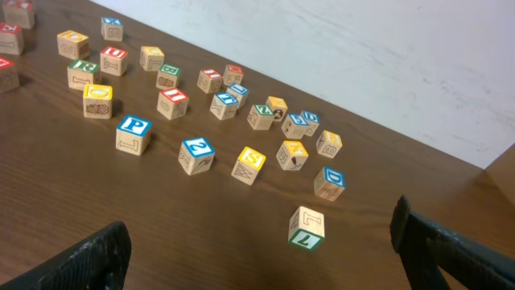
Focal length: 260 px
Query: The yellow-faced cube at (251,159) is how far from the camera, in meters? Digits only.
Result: 0.319
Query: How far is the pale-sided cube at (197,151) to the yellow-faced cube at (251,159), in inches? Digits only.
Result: 2.6
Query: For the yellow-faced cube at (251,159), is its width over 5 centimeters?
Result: No
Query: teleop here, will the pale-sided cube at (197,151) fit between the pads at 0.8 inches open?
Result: No
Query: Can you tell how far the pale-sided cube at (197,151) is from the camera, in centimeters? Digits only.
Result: 29.7
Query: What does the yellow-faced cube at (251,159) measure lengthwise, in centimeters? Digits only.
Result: 4.1
